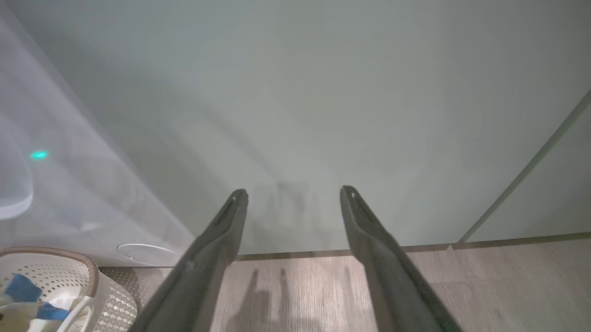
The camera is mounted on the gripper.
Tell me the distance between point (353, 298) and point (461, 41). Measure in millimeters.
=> The Euclidean distance from point (353, 298) to point (461, 41) measures 408 millimetres.
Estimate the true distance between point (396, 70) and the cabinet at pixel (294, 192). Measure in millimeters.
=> The distance from point (396, 70) to the cabinet at pixel (294, 192) is 155 millimetres.
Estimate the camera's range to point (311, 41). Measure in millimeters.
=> The depth at point (311, 41) is 140 millimetres.
